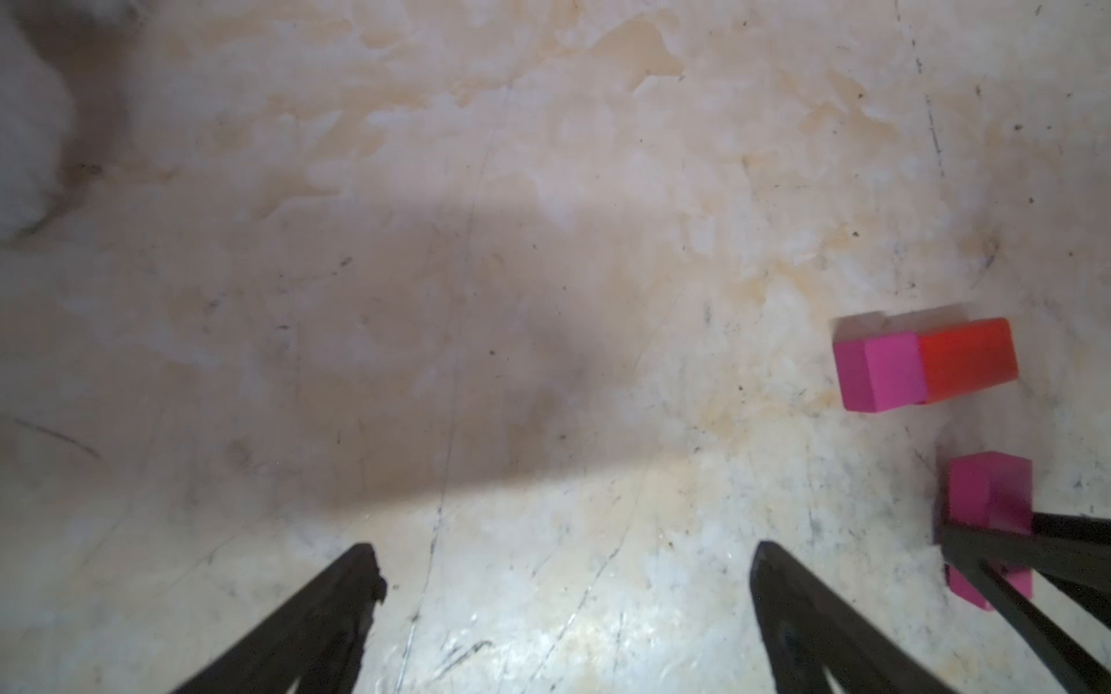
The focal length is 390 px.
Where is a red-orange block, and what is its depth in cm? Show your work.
Position in the image: (970, 360)
Endpoints: (959, 325), (973, 391)
Size in pixels = √((973 − 959)² + (391 − 325)²) = 67 px
Real size ≈ 2.9 cm
Distance = focal length × real size / size in pixels = 390 × 2.9 / 67 = 16.9 cm
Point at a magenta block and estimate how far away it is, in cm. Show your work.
Position in the image: (881, 374)
Endpoints: (874, 338), (887, 409)
Size in pixels = √((887 − 874)² + (409 − 338)²) = 72 px
Real size ≈ 2.9 cm
Distance = focal length × real size / size in pixels = 390 × 2.9 / 72 = 15.7 cm
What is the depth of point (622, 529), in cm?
15.1
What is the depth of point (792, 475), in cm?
17.1
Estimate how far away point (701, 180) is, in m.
0.17
